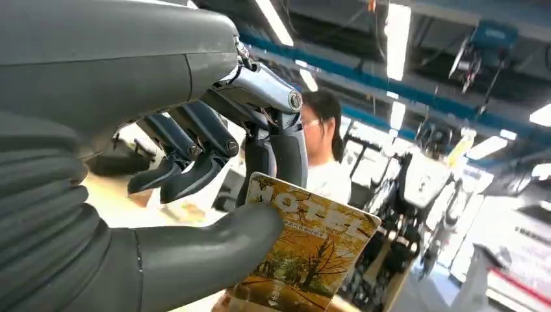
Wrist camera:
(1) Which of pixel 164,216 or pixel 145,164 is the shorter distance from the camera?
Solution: Pixel 164,216
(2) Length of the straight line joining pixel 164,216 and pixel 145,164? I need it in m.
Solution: Around 0.177 meters
